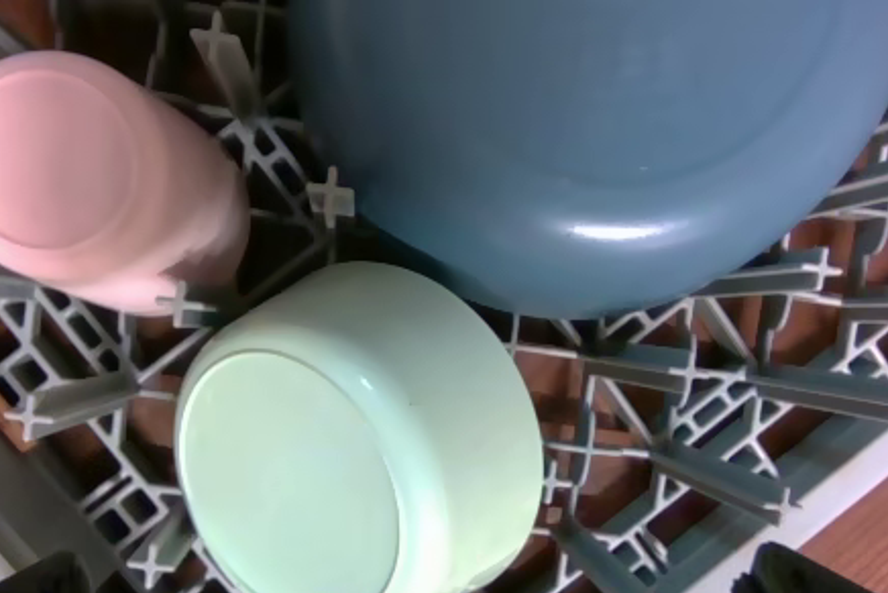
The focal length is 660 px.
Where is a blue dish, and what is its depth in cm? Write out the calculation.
Position in the image: (616, 123)
Edge pixels: (333, 159), (852, 159)
Apparent size = 852 − 333 = 519 px
True size ≈ 15.9 cm
Distance from the camera = focal length × true size / apparent size = 660 × 15.9 / 519 = 20.2 cm
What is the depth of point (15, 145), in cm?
16.1
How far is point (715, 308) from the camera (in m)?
0.277
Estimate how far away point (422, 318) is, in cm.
18.3
